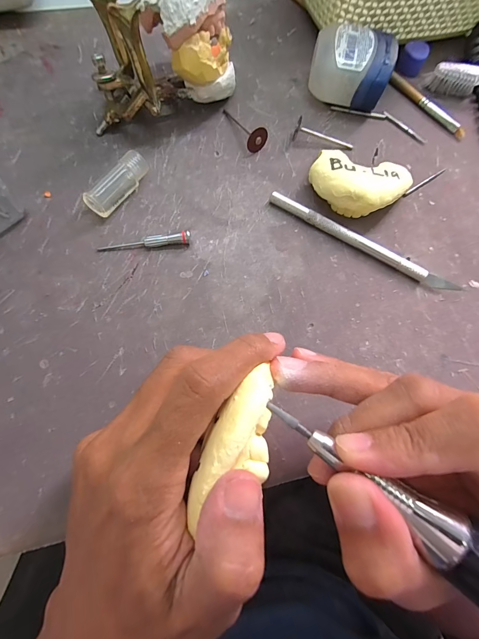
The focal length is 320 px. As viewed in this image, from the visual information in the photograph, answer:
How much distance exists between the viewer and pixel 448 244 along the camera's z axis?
22.6 centimetres

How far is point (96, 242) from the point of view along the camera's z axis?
21.3 cm

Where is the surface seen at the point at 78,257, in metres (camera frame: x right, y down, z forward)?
(-0.105, -0.040, 0.209)

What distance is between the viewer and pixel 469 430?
0.304 ft

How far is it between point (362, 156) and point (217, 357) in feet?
0.695

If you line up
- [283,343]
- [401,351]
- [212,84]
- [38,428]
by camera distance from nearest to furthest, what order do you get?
1. [283,343]
2. [38,428]
3. [401,351]
4. [212,84]

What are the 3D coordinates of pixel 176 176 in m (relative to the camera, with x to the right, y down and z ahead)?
(-0.045, -0.103, 0.231)

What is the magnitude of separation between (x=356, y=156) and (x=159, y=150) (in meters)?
0.147

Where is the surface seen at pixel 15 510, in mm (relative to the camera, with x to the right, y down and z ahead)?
(-115, 98, 165)

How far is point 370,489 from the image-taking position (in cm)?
9.9

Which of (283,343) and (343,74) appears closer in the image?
(283,343)

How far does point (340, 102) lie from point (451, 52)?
13.3 centimetres

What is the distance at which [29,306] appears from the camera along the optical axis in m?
0.198

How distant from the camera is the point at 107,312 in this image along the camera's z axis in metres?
0.199

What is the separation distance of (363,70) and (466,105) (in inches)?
4.09

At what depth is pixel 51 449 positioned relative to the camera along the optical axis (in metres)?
0.175

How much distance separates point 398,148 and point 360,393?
0.705 ft

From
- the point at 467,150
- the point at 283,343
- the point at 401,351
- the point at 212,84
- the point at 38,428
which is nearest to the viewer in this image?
the point at 283,343

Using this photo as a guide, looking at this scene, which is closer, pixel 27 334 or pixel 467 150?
pixel 27 334

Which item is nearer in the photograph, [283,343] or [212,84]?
[283,343]

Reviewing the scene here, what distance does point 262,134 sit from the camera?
0.231m

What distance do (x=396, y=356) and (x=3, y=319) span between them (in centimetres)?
24.1

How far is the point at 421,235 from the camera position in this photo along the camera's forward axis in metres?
0.227
